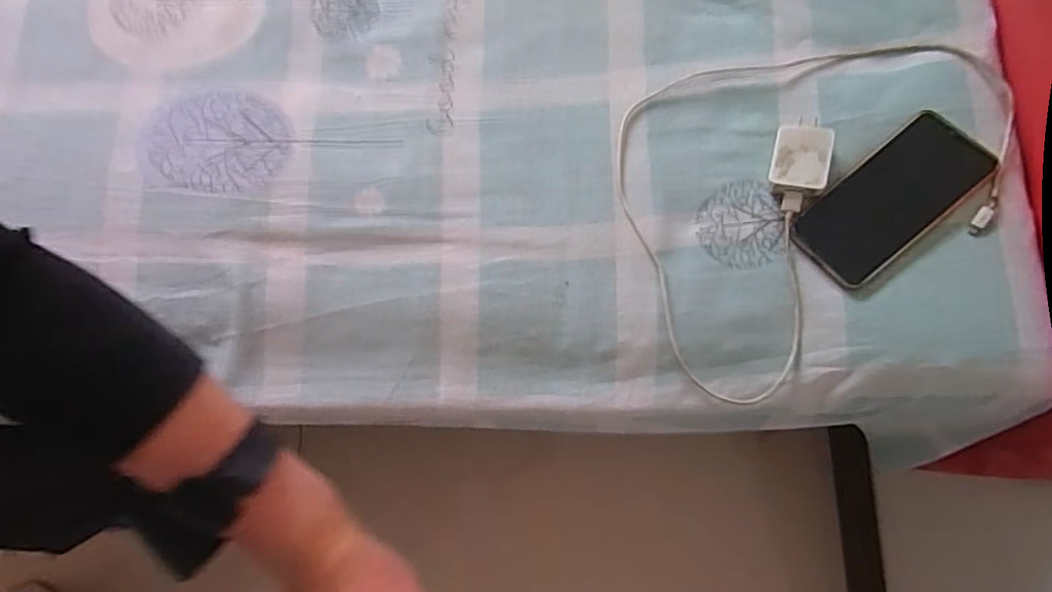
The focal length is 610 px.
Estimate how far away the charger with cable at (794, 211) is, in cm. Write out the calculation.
Edge pixels: (614, 164), (1005, 164)
Real size ≈ 32.6 cm
Apparent size = 1005 − 614 = 391 px
Depth = focal length × real size ÷ apparent size = 610 × 32.6 ÷ 391 = 50.9 cm
